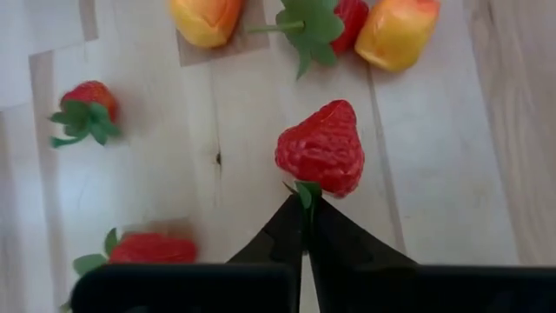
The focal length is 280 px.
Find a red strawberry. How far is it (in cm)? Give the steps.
Location: (323, 149)
Opposite edges: (293, 127), (363, 159)
Apparent size = √((363 - 293)² + (159 - 127)²) = 77 px
True size ≈ 2.8 cm
Depth = focal length × true size / apparent size = 280 × 2.8 / 77 = 10.2 cm
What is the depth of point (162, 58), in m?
0.144
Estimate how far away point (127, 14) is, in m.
0.148
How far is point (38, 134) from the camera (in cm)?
15.2
